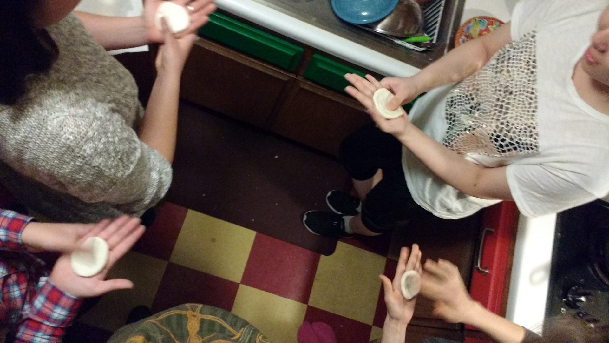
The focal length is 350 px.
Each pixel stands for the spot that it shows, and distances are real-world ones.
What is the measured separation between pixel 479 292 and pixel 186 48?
859 millimetres

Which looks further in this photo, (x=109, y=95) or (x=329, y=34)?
(x=329, y=34)

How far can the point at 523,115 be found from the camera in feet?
2.04

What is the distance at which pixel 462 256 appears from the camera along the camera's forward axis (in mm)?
965

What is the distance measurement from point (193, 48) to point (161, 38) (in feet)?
0.92

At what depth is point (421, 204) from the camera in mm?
851

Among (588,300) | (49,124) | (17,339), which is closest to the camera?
(49,124)

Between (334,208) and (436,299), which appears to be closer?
(436,299)

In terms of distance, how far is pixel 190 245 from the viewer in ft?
4.11

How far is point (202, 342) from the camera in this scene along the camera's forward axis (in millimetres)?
779

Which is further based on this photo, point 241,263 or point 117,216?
point 241,263

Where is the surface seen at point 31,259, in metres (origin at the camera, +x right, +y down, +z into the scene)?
(-0.52, 0.17, 0.67)

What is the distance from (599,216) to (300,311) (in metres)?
0.92

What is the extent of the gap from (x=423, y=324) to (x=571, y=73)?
745 mm

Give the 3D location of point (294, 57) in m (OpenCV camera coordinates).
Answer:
(-0.03, -0.30, 0.91)

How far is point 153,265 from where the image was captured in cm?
121

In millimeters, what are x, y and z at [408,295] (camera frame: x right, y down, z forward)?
(215, 256, 728)

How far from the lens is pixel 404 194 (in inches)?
35.4

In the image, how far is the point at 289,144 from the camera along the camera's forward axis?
56.1 inches

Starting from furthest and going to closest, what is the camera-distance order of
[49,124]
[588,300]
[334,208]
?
1. [334,208]
2. [588,300]
3. [49,124]

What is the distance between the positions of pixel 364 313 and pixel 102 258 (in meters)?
1.01

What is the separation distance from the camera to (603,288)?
0.76 metres

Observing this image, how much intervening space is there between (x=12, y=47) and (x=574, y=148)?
0.76m
